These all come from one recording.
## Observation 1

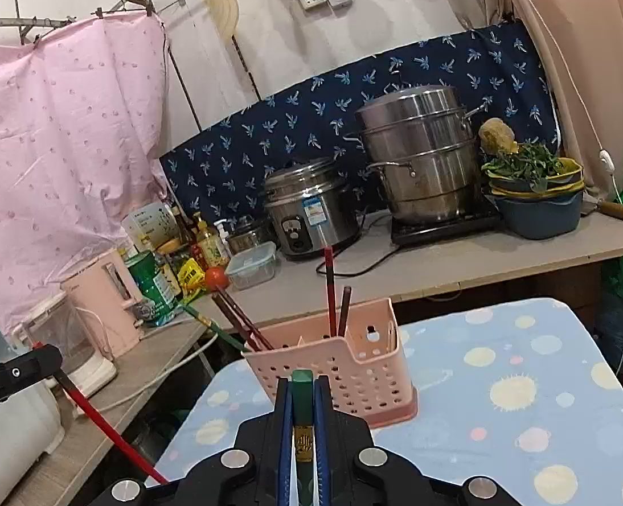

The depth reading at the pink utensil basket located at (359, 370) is 0.382 m.
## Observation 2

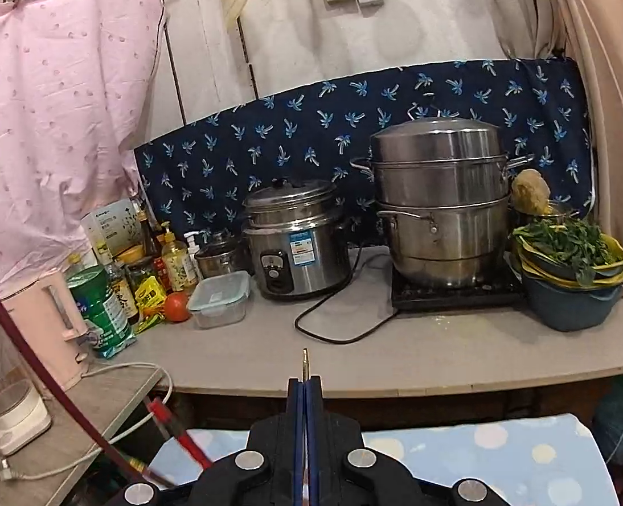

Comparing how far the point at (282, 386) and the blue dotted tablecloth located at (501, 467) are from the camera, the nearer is the blue dotted tablecloth located at (501, 467).
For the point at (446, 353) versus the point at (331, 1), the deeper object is the point at (331, 1).
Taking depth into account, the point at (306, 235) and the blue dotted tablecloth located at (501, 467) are 0.599 m apart.
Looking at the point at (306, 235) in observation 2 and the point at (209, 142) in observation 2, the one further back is the point at (209, 142) in observation 2.
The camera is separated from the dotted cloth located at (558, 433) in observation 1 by 0.275 m.
